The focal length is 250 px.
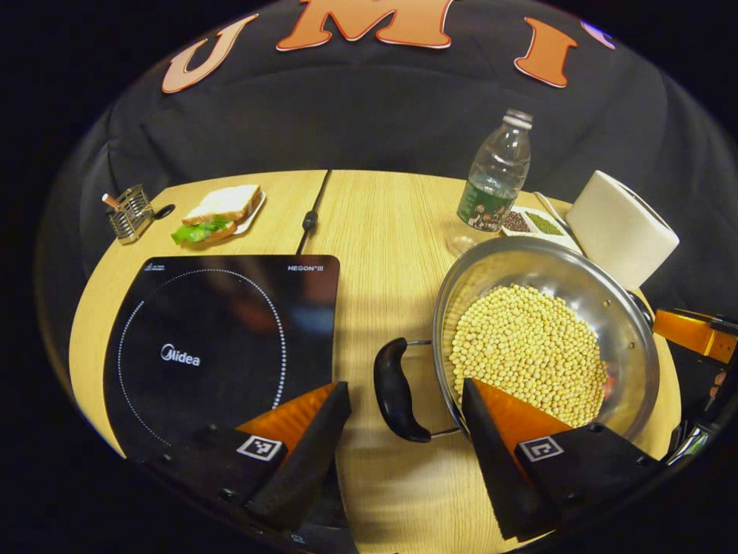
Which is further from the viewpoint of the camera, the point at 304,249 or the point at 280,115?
the point at 280,115

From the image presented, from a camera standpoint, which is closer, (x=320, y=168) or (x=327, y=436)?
(x=327, y=436)

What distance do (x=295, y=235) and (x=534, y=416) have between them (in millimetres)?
348

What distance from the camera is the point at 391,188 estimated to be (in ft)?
1.457

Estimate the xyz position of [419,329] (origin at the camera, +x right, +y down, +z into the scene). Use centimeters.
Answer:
(5.2, 6.3, 24.5)

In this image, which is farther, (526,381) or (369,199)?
(369,199)

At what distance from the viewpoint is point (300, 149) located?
450 millimetres

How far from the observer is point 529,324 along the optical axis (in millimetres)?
222

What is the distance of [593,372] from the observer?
0.549 ft

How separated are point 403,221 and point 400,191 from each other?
0.109m

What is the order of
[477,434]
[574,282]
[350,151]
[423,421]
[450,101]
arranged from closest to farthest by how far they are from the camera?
[477,434], [423,421], [574,282], [450,101], [350,151]

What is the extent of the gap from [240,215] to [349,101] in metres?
0.316

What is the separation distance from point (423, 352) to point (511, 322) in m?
0.104

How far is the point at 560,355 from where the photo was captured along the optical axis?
19.1cm

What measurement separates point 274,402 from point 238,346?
61 mm

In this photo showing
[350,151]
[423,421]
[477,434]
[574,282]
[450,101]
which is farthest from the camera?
[350,151]

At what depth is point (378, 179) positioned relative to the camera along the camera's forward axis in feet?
1.535

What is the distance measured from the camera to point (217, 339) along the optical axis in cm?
17.6

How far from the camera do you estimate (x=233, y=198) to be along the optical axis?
325mm

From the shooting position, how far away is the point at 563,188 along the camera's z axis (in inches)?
17.81

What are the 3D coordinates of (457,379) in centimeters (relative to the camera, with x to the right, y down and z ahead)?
(7.4, 10.1, 18.2)

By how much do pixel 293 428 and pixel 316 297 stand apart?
135 mm

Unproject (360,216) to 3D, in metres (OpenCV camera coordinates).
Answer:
(-0.014, -0.108, 0.374)
